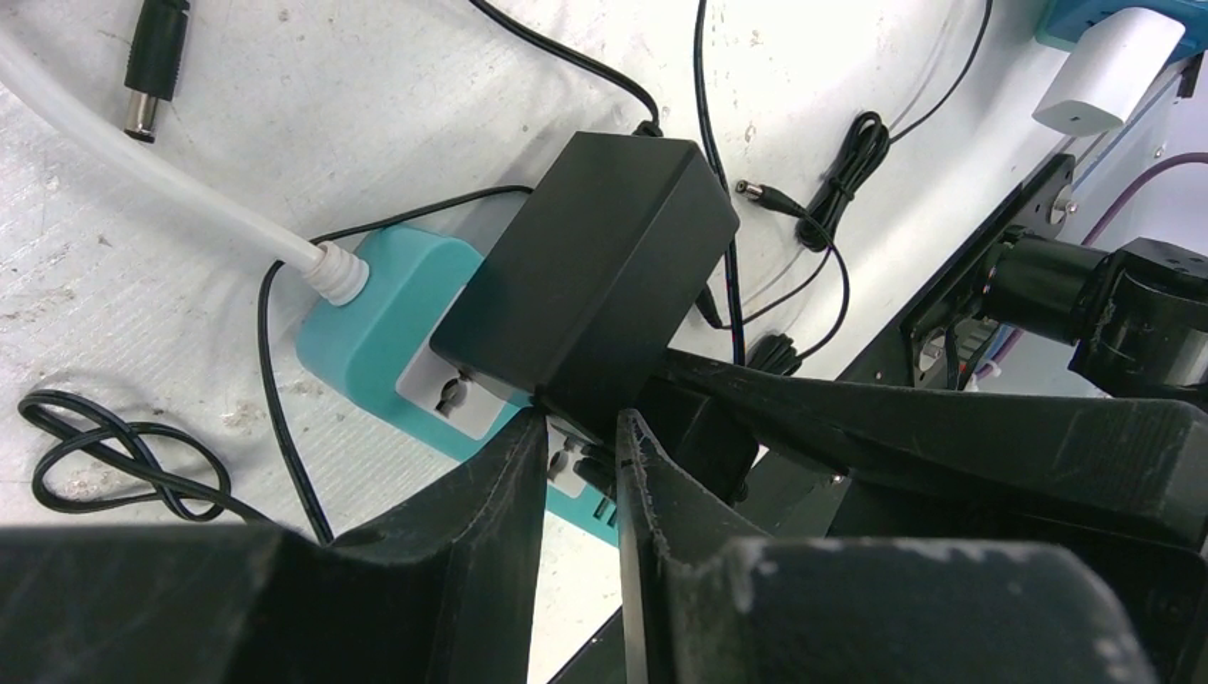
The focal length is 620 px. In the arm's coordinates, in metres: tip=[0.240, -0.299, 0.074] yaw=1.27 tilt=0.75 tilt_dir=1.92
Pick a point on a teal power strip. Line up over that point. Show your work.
Teal power strip: at (362, 341)
Where the gripper would land: (579, 419)
Gap right in the image ~ -0.039 m
Gap up in the image ~ 0.018 m
Image right, in the arm's axes = (cos(yaw), sin(yaw)) = (cos(1.27), sin(1.27)) = (0.296, 0.955)
Image up, in the arm's axes = (-sin(yaw), cos(yaw)) = (-0.955, 0.296)
Move = gap right * image right + gap up * image up = -0.039 * (0.296, 0.955) + 0.018 * (-0.955, 0.296) = (-0.029, -0.032) m
New position = tip + move = (0.240, -0.299) + (-0.029, -0.032) = (0.211, -0.331) m
Length of the move = sqrt((-0.029)**2 + (-0.032)**2) = 0.043 m
Already lined up (within 0.02 m)? 0.043 >= 0.02, so no
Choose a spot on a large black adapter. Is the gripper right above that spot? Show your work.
Large black adapter: at (567, 312)
Where the gripper would land: (579, 419)
Gap right in the image ~ -0.004 m
Gap up in the image ~ 0.029 m
Image right, in the arm's axes = (cos(yaw), sin(yaw)) = (cos(1.27), sin(1.27)) = (0.296, 0.955)
Image up, in the arm's axes = (-sin(yaw), cos(yaw)) = (-0.955, 0.296)
Move = gap right * image right + gap up * image up = -0.004 * (0.296, 0.955) + 0.029 * (-0.955, 0.296) = (-0.029, 0.005) m
New position = tip + move = (0.240, -0.299) + (-0.029, 0.005) = (0.211, -0.294) m
Length of the move = sqrt((-0.029)**2 + 0.005**2) = 0.029 m
Lined up (within 0.02 m)? 0.029 >= 0.02, so no
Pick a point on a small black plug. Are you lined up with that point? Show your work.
Small black plug: at (157, 46)
Where the gripper would land: (579, 419)
Gap right in the image ~ -0.062 m
Gap up in the image ~ 0.081 m
Image right, in the arm's axes = (cos(yaw), sin(yaw)) = (cos(1.27), sin(1.27)) = (0.296, 0.955)
Image up, in the arm's axes = (-sin(yaw), cos(yaw)) = (-0.955, 0.296)
Move = gap right * image right + gap up * image up = -0.062 * (0.296, 0.955) + 0.081 * (-0.955, 0.296) = (-0.096, -0.035) m
New position = tip + move = (0.240, -0.299) + (-0.096, -0.035) = (0.144, -0.334) m
Length of the move = sqrt((-0.096)**2 + (-0.035)**2) = 0.102 m
Lined up (within 0.02 m)? 0.102 >= 0.02, so no
